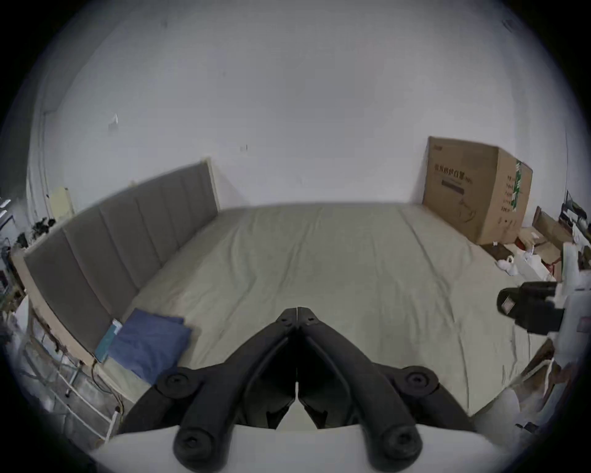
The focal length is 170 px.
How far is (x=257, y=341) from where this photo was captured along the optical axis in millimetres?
76

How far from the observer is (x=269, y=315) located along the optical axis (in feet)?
1.33

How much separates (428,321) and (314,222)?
651 mm

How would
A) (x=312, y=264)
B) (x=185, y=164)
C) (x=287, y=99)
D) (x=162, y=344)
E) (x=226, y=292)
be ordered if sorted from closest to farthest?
1. (x=162, y=344)
2. (x=226, y=292)
3. (x=312, y=264)
4. (x=287, y=99)
5. (x=185, y=164)

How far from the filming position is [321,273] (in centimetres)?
53.0

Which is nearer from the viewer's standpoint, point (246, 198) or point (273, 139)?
point (273, 139)

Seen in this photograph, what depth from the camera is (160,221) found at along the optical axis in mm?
608

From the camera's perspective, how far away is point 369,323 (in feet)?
1.17

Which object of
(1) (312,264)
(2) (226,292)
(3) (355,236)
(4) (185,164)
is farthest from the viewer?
(4) (185,164)

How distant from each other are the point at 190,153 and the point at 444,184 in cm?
171.4

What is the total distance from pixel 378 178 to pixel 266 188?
0.75 metres

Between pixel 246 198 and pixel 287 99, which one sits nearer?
pixel 287 99

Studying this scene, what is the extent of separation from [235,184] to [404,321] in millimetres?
1174

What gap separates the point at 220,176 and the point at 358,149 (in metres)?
0.92

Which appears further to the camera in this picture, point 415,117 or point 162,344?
point 415,117

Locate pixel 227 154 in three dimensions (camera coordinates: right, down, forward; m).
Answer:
(-0.449, -0.547, 1.017)

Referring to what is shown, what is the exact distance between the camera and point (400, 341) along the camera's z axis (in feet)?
0.98

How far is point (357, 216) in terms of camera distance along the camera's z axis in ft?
2.91

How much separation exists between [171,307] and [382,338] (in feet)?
1.89

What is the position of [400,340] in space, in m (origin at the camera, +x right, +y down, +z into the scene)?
(0.233, 0.230, 0.300)

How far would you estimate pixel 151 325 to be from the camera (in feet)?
1.11

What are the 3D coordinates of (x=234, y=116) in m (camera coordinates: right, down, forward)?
(-0.385, -0.758, 0.893)

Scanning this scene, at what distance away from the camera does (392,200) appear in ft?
3.60
